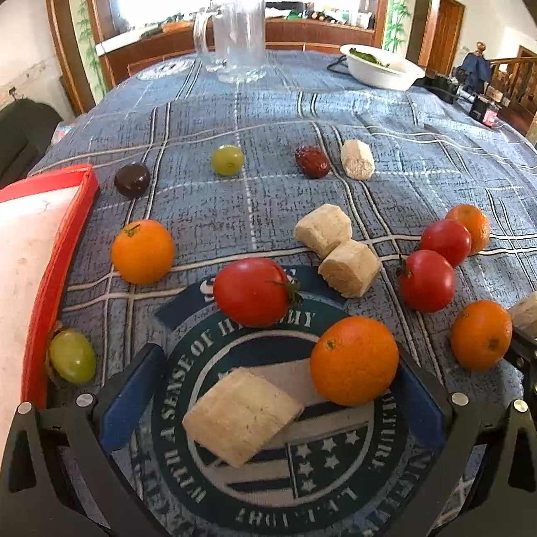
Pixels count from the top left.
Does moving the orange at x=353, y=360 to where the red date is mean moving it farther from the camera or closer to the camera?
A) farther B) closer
A
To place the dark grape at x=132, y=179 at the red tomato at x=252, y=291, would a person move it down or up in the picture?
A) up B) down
B
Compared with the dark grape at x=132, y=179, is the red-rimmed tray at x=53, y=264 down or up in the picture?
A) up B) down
B
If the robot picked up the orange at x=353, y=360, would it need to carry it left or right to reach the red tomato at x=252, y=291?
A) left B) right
A
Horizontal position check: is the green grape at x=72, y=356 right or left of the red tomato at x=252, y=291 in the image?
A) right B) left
B
